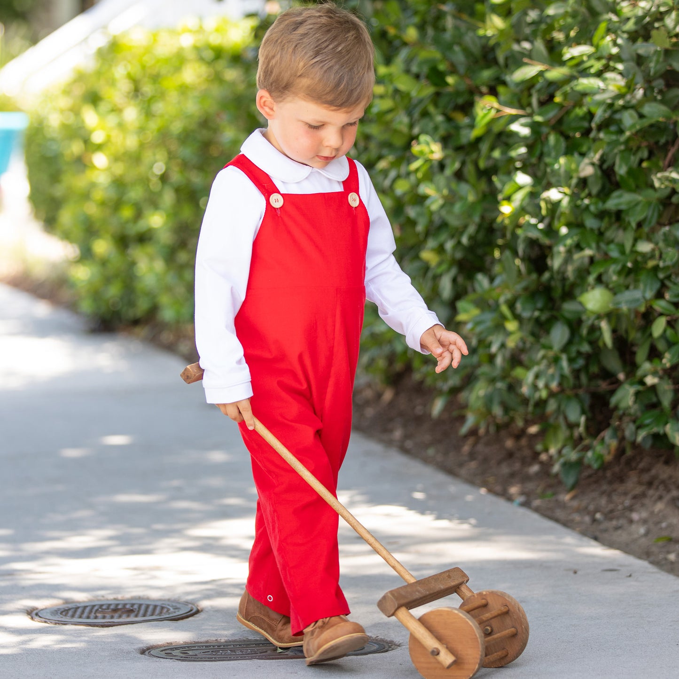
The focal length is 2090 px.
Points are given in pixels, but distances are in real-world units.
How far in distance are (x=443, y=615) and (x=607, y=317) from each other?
2558mm

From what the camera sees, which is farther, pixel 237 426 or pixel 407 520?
pixel 237 426

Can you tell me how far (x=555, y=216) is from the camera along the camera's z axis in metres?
7.29

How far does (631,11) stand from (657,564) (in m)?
1.83

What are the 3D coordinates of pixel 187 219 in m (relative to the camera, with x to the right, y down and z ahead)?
(-1.14, -0.90, 15.66)

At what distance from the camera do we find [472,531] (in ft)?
25.0

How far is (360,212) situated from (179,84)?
10.6m

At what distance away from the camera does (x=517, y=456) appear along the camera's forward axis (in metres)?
9.41

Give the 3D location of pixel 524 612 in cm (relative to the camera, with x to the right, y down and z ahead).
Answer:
(46, 68, 517)

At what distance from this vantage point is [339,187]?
5.59 metres

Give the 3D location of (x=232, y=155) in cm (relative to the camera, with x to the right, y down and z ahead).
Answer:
(-71, -123, 1396)

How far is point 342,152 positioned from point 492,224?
3256 millimetres

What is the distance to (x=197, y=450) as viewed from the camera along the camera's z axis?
10367 millimetres

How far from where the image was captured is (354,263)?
5594 mm

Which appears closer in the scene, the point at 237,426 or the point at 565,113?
the point at 565,113

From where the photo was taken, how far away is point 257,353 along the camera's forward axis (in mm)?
5512

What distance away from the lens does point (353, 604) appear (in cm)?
634

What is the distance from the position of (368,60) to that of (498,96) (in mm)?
3286

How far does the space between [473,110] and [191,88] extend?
25.9 feet

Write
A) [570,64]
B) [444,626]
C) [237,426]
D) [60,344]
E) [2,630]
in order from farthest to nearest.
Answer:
[60,344] → [237,426] → [570,64] → [2,630] → [444,626]

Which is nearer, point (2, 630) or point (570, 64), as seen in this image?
point (2, 630)

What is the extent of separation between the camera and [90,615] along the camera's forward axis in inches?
247

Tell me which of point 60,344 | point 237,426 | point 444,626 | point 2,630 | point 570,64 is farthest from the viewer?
point 60,344
